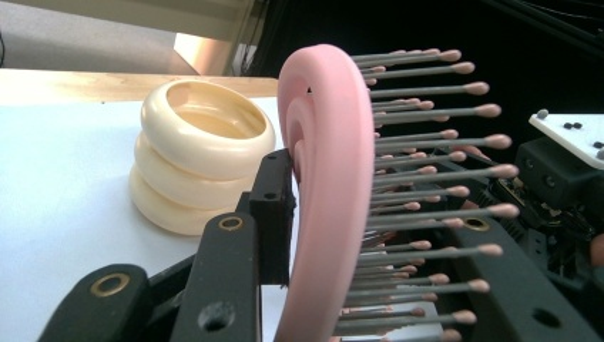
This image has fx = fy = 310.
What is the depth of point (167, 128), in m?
0.20
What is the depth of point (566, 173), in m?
0.19
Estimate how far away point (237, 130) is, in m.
0.29
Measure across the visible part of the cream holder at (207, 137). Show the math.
Physical size ≈ 12.5 cm
Edge pixels: (152, 220), (229, 90)
Apparent size = sqrt((229 - 152)^2 + (220 - 90)^2) = 151 px
